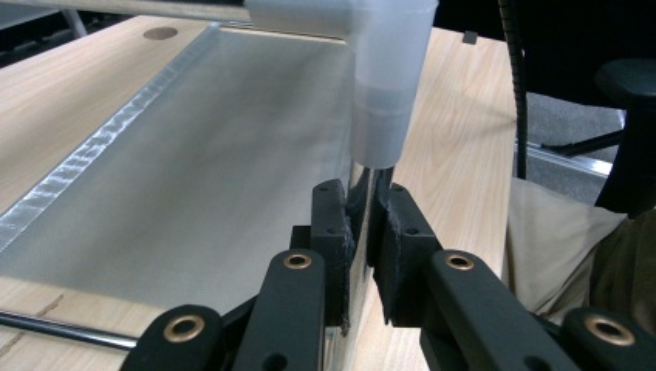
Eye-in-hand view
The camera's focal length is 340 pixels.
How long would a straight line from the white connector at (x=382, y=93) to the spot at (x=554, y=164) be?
roughly 1516 millimeters
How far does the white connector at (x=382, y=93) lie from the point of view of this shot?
Looks like 70 millimeters.
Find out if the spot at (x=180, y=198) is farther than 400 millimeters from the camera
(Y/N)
N
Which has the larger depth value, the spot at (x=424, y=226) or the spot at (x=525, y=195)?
The spot at (x=525, y=195).
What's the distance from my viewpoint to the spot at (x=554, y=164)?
Depth: 1305 millimeters.
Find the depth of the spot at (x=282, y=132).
Maybe 354 millimeters.
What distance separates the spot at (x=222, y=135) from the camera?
The camera is 345 millimeters from the spot at (x=222, y=135).
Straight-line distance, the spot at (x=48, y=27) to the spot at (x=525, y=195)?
Around 2636 millimeters, point to point.
